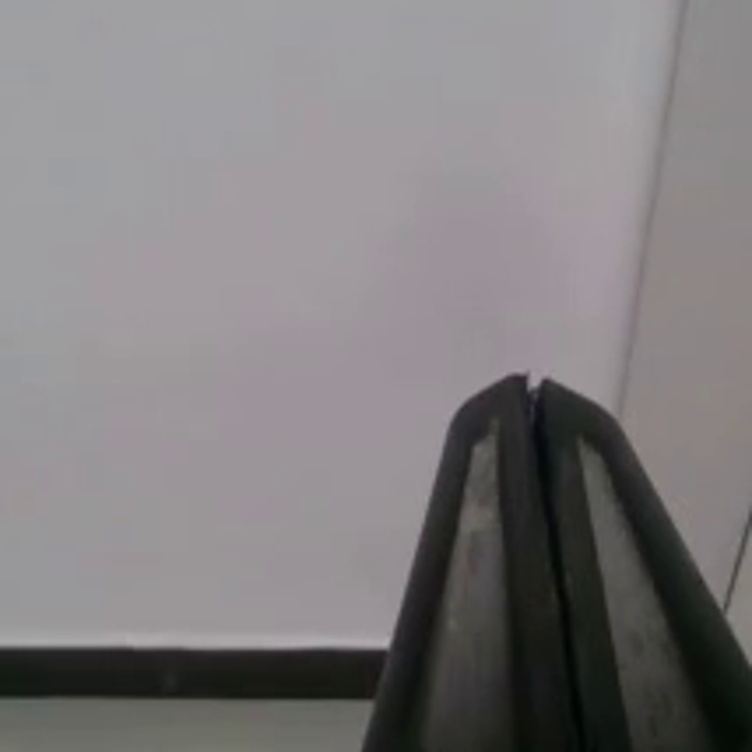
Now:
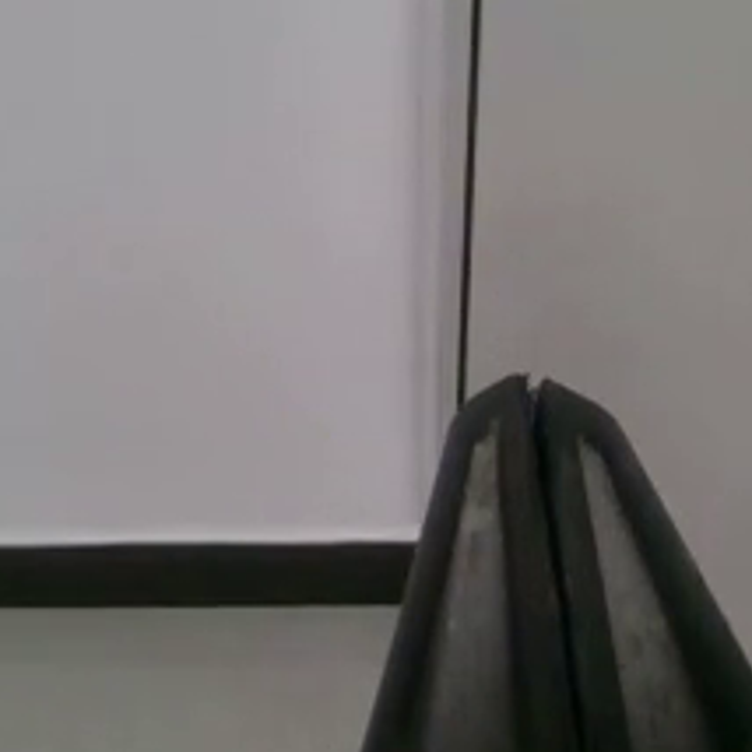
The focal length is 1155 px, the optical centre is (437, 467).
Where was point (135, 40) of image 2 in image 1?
[410, 268]
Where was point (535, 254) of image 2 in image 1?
out of view
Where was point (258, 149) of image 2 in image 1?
[499, 349]
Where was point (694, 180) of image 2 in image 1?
out of view
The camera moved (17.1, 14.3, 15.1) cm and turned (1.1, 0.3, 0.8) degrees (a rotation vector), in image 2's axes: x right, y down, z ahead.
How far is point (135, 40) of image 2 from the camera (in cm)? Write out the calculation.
In image 1: (410, 268)
Lens distortion: small
Corrected for the turn = (410, 268) rotated by (-1.1, -0.3, -0.8) degrees = (401, 291)
Disparity in x = 401 − 135 = 266 px
Pixels from centre = 401 − 437 = -36 px
Depth = (focal length × move right − pixels from centre × move ahead) ÷ disparity = (1155 × 17.1 − (-36) × 15.1) ÷ 266 = (19750.5 − (-543.6)) ÷ 266 = 20294.1 ÷ 266 = 76.3 cm
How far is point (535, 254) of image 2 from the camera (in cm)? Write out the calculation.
In image 1: out of view, so can't triangulate
Depth by eye ≈ 50.5 cm
